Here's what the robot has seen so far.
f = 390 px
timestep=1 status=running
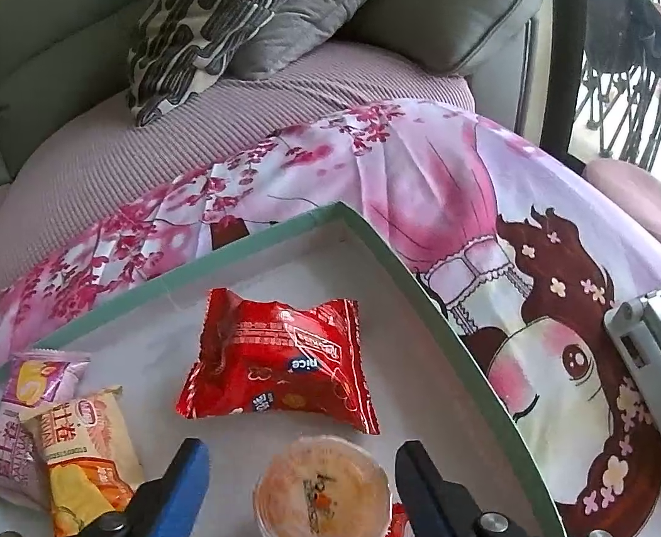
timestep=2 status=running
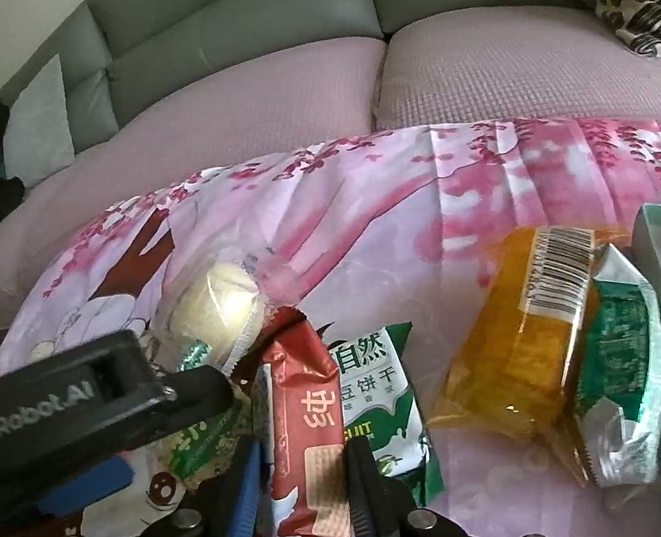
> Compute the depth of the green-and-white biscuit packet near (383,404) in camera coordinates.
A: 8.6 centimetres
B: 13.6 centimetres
B
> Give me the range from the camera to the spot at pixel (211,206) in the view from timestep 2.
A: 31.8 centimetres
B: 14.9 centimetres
A
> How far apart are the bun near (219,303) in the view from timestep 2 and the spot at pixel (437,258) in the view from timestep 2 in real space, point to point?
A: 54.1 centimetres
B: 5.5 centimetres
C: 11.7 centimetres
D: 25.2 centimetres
C
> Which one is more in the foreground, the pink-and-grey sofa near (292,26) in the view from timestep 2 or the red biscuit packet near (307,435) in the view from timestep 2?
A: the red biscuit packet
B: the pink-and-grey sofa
A
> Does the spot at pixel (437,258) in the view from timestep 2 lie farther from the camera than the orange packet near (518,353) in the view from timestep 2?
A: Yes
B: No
A
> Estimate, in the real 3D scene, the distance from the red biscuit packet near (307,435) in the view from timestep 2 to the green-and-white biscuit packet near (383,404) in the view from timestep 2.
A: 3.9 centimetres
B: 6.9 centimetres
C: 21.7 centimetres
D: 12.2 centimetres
A
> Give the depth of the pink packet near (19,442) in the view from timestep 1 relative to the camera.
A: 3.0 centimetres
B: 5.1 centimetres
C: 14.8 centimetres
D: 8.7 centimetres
C
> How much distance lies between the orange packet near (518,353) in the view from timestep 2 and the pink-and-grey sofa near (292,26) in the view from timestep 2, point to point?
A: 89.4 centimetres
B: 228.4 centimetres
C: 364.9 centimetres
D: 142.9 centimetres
A
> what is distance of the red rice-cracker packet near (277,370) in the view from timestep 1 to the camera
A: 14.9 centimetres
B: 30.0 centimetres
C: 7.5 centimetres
A
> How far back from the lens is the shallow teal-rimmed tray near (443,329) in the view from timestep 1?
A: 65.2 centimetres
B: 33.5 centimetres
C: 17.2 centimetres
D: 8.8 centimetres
C
